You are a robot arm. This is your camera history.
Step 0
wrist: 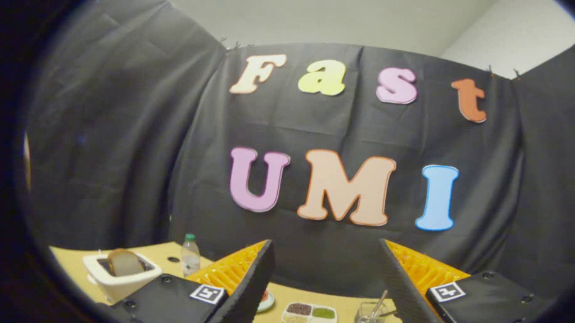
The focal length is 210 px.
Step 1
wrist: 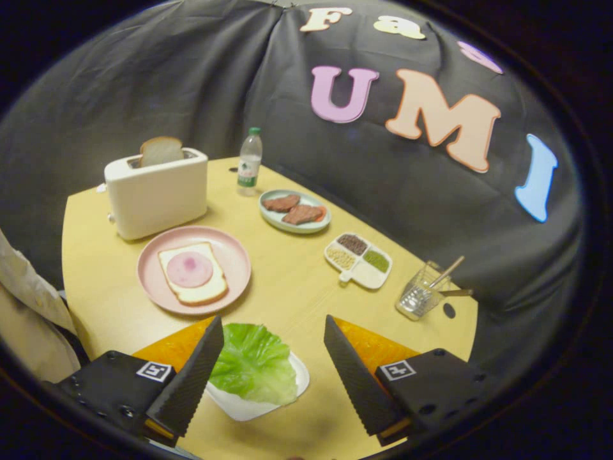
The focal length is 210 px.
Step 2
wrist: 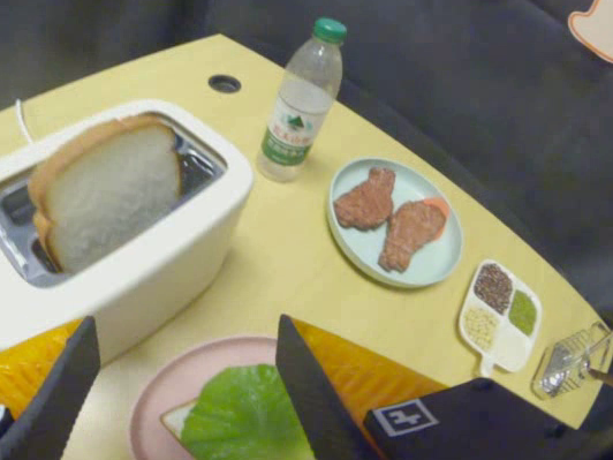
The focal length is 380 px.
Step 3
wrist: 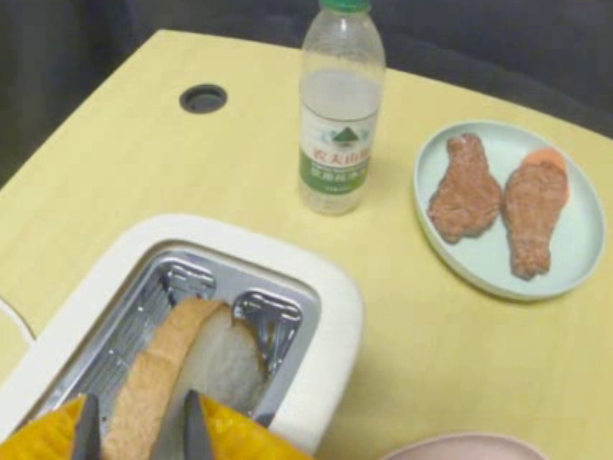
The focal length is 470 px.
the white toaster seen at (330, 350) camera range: 17 centimeters
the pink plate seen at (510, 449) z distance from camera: 27 centimeters
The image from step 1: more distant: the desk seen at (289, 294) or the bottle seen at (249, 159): The bottle
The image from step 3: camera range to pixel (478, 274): 36 centimeters
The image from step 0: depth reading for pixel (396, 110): 62 centimeters
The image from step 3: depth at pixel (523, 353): 34 centimeters
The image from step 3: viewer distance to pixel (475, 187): 41 centimeters
